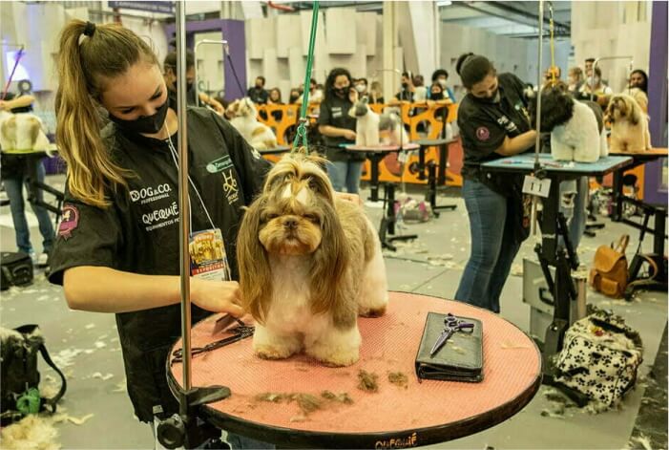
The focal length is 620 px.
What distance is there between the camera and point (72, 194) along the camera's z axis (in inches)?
57.6

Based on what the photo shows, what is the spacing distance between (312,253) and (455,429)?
1.46 feet

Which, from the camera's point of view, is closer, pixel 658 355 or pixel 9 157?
pixel 658 355

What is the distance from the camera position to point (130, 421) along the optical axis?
10.3ft

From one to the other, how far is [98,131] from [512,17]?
19.9m

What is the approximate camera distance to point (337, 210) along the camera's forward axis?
4.91ft

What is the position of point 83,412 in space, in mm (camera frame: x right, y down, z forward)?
(-1307, 974, 3248)

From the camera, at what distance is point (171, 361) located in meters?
1.44

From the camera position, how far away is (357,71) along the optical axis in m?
14.7

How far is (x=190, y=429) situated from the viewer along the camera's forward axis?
115cm

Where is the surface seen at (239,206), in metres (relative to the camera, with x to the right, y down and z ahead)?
(-0.28, -0.05, 1.81)

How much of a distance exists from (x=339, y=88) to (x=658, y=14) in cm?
430

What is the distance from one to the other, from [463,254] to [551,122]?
238cm

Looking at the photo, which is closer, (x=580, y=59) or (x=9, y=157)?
(x=9, y=157)

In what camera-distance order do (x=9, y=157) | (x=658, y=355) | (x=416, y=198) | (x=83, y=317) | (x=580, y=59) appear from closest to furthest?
(x=658, y=355) → (x=83, y=317) → (x=9, y=157) → (x=416, y=198) → (x=580, y=59)

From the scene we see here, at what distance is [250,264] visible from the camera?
4.33ft

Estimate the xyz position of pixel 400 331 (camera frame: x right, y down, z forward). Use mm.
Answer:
(172, 277, 1630)

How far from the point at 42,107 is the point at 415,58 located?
797 centimetres

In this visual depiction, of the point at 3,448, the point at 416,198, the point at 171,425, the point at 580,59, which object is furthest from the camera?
the point at 580,59

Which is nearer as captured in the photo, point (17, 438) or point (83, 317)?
point (17, 438)

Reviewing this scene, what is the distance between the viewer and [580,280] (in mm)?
3471

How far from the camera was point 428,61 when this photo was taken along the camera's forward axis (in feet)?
48.3

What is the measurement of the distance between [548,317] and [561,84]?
1.42 metres
